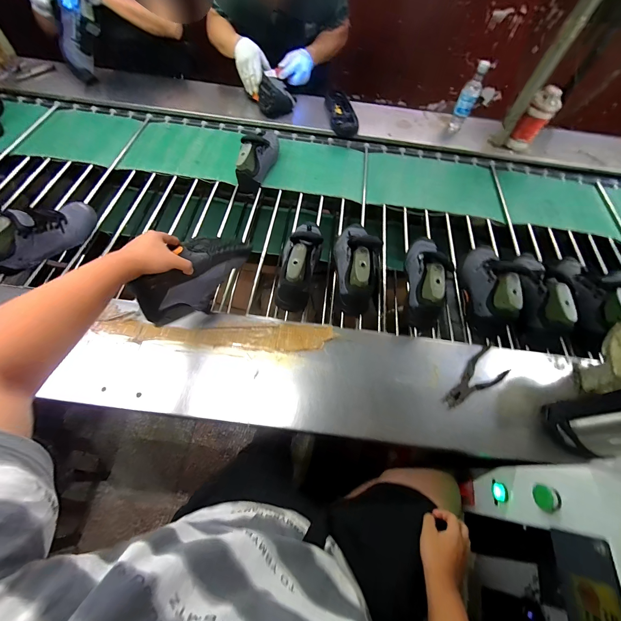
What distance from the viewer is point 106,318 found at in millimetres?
661

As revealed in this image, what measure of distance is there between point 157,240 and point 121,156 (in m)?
0.819

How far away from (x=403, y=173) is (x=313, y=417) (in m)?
0.932

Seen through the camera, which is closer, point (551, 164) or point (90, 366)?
point (90, 366)

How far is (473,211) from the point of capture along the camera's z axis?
3.326 ft

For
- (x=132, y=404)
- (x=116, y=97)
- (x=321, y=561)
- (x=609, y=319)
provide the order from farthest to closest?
(x=116, y=97) > (x=609, y=319) > (x=132, y=404) > (x=321, y=561)

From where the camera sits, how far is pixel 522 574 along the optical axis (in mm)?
714

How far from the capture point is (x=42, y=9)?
3.601 feet

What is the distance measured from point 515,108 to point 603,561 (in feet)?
4.455

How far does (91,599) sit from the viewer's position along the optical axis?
0.183 m

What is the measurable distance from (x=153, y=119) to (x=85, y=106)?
304 millimetres

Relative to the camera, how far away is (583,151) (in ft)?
4.042

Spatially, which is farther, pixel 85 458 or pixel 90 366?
pixel 85 458

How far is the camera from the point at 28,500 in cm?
21.6

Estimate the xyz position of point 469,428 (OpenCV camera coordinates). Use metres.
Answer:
(0.351, 0.261, 0.634)

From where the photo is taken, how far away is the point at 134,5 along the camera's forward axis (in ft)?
3.888

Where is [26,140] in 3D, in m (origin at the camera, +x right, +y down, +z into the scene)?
(-1.057, -0.633, 1.068)

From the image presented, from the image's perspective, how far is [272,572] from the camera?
12.81 inches

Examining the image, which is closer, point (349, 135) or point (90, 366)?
point (90, 366)

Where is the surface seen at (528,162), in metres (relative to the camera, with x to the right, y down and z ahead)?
(0.895, -0.608, 1.178)

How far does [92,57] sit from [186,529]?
174.1cm

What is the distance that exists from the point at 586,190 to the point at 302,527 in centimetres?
158.8

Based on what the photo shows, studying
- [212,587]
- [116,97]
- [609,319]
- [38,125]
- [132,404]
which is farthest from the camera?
[116,97]
